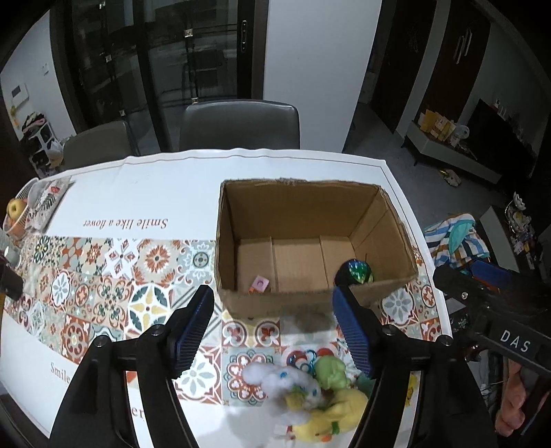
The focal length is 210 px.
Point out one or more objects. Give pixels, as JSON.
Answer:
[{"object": "patterned cloth", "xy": [102, 275]}]

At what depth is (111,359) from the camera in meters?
0.055

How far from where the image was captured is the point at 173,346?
0.070 metres
